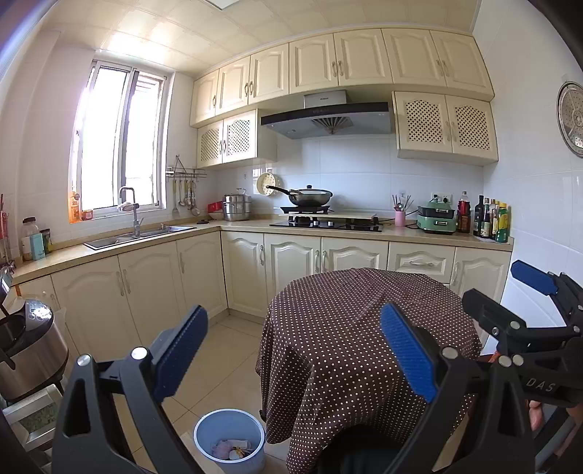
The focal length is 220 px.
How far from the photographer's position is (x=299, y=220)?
1.656 meters

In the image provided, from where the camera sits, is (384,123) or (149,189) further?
(149,189)

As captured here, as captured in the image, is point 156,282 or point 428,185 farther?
point 428,185

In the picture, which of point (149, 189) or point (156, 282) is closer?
point (156, 282)

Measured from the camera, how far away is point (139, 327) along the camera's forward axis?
1039 mm

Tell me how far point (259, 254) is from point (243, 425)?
1.123 meters

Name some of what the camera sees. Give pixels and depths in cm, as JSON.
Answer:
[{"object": "blue waste bin", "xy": [230, 430], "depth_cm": 63.0}, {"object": "round worktop", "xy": [364, 327], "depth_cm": 46.0}]

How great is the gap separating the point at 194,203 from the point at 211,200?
9.17 inches

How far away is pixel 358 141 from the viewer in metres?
1.658

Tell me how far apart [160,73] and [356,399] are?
2.684m

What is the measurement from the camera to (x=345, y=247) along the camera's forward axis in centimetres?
129.5

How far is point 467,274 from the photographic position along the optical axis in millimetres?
999

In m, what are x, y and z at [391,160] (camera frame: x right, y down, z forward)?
(0.776, -0.662, 1.575)

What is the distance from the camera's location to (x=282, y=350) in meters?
0.451

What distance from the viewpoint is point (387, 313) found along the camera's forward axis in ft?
0.353

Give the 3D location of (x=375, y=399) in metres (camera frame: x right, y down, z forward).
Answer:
(0.153, 0.289, 0.326)

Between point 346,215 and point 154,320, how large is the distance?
1.413m

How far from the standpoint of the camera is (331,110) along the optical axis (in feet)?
4.069
